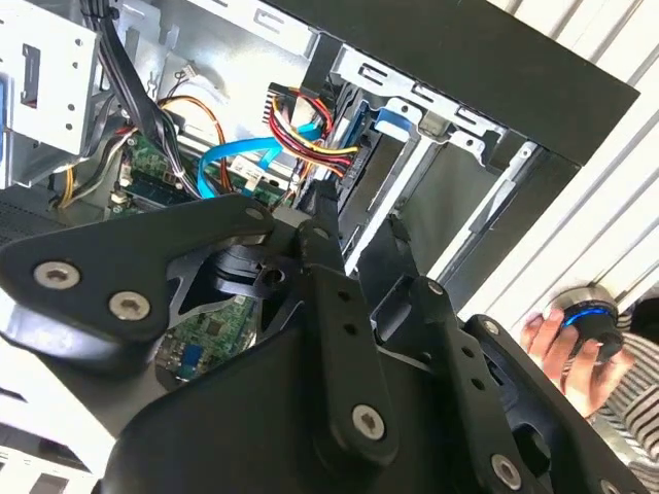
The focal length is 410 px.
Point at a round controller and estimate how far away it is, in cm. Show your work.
Location: (589, 308)
Opposite edges: (574, 290), (607, 359)
Apparent size = √((607 - 574)² + (359 - 290)²) = 76 px
Real size ≈ 7.6 cm
Distance from the camera = focal length · real size / apparent size = 410 · 7.6 / 76 = 41.0 cm
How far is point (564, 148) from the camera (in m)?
0.178
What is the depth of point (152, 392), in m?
0.065
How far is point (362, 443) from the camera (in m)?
0.059
